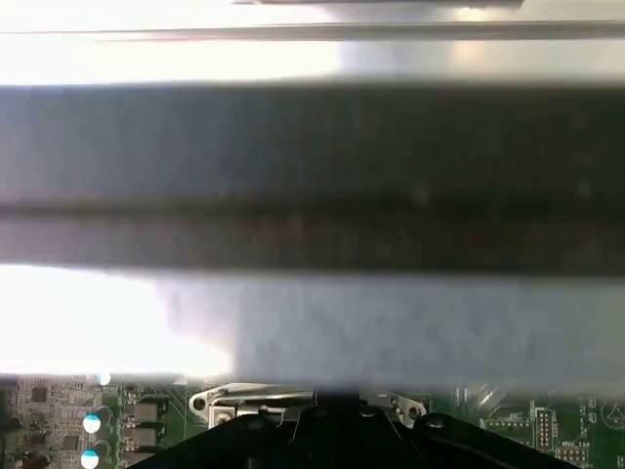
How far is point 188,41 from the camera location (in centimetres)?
21.1

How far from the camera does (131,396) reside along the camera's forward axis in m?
0.172

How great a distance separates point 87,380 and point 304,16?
0.689ft

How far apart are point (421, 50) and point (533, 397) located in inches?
6.97

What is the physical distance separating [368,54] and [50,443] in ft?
0.802

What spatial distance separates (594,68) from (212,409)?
0.839ft

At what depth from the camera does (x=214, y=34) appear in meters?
0.210

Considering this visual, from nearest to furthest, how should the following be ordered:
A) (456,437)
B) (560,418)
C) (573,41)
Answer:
(456,437) → (560,418) → (573,41)

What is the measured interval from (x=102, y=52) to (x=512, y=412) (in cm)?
27.7

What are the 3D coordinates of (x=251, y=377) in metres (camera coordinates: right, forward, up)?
(-0.026, 0.172, -0.062)

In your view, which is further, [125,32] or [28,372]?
[125,32]

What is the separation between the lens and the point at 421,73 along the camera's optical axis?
0.209 meters

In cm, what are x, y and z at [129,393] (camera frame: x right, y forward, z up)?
(-8.1, 17.2, -6.9)

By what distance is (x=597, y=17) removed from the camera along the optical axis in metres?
0.200

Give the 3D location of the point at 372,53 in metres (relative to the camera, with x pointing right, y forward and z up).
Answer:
(0.033, 0.207, 0.099)

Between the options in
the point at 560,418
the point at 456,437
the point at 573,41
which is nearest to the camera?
the point at 456,437

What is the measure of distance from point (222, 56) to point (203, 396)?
17.4 cm

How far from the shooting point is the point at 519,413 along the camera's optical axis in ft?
0.538

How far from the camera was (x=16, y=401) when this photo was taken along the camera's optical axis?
0.175 metres

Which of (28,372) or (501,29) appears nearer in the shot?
(28,372)

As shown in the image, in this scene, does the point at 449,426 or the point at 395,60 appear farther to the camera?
the point at 395,60

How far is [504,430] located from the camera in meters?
0.164

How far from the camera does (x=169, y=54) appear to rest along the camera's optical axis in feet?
0.700
